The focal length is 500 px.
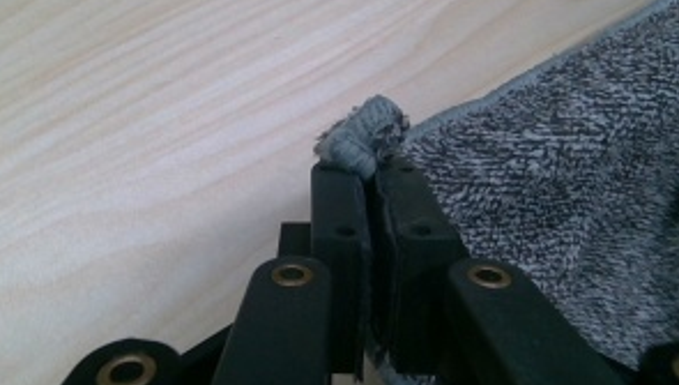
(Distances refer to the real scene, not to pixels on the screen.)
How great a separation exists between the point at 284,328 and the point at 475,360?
2.5 centimetres

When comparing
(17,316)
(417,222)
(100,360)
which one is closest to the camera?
(100,360)

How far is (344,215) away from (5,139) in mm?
137

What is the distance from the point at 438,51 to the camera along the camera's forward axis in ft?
0.671

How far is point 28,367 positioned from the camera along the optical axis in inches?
5.35

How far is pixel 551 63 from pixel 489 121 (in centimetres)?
4.0

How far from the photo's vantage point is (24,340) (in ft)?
0.454

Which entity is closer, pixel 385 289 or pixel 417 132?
pixel 385 289

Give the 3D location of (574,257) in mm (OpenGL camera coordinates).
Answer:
(78, -21, -170)

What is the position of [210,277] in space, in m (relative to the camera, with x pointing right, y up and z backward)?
(-0.040, -0.026, -0.153)

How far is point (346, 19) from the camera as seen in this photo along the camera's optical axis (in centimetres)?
20.5

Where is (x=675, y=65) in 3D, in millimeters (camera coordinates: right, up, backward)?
(119, 45, -179)

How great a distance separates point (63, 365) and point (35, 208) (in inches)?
1.96

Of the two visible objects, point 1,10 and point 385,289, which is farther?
point 1,10

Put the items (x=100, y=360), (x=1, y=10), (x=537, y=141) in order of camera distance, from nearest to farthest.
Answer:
1. (x=100, y=360)
2. (x=537, y=141)
3. (x=1, y=10)

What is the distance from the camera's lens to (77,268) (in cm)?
14.9

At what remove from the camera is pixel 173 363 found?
0.062 metres

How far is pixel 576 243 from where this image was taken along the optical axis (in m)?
0.172

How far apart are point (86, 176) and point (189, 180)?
34 mm

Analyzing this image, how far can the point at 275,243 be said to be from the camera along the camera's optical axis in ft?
0.528

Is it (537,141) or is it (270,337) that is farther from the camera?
(537,141)

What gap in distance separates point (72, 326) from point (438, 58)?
0.530 feet

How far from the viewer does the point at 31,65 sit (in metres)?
0.175
